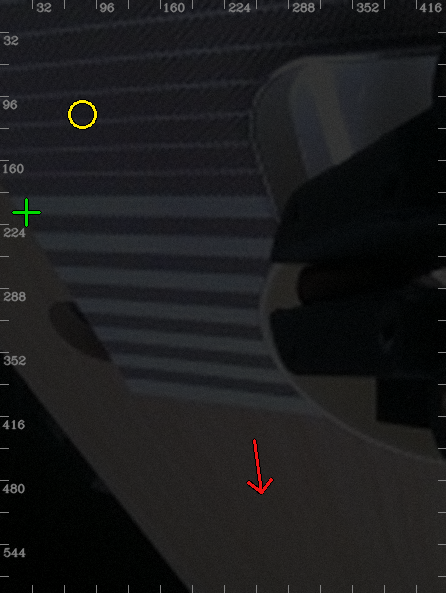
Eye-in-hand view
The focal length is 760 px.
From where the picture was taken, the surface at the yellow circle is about 321 mm away.
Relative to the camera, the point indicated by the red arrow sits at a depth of 507 mm.
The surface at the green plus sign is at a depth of 382 mm.
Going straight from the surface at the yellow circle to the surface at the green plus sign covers 80 mm.
